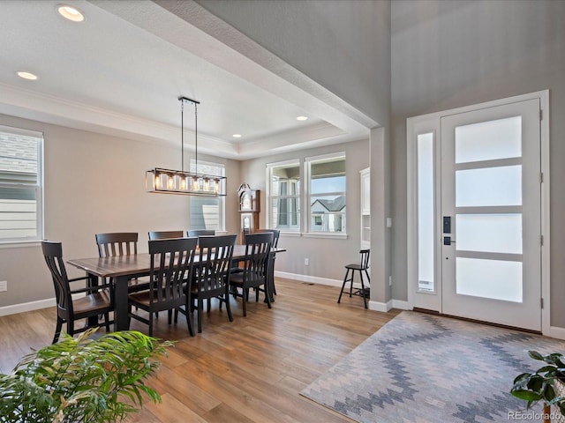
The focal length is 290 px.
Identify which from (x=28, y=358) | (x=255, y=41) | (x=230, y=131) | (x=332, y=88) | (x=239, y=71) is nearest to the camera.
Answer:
(x=28, y=358)

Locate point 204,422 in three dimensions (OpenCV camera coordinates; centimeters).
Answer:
(-48, 129, 176)

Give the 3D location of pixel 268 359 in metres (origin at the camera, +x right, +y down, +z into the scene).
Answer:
(-0.12, 1.30, 2.54)

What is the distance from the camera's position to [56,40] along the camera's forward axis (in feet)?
8.25

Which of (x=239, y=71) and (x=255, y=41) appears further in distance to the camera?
(x=239, y=71)

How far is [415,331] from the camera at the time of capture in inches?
123

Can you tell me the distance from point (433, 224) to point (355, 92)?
1.92m

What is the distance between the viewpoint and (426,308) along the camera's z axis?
12.2ft

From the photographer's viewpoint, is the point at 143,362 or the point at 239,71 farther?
the point at 239,71

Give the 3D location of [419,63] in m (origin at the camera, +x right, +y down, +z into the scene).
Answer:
(1.81, -1.96, 3.79)

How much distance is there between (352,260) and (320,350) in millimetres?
2435

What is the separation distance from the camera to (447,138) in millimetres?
3564

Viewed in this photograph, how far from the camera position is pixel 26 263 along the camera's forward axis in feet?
13.0

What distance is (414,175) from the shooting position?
383cm

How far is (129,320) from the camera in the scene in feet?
9.47

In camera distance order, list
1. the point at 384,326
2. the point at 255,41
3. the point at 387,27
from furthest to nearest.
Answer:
the point at 387,27 → the point at 384,326 → the point at 255,41

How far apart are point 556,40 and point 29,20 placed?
485 cm

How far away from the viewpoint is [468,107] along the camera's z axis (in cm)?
341

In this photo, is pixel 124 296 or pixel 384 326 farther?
pixel 384 326

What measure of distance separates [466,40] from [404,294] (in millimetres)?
3252

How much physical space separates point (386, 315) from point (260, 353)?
181cm

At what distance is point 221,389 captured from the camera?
209 cm

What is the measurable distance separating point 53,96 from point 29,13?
1840mm
